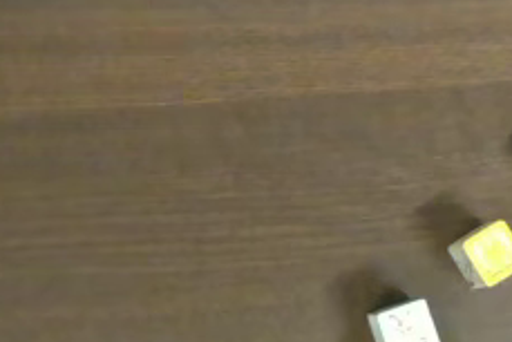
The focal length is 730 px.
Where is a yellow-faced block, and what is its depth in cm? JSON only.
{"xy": [486, 253], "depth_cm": 43.2}
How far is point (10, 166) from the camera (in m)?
0.45
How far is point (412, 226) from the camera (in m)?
0.46
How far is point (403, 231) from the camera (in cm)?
45.8
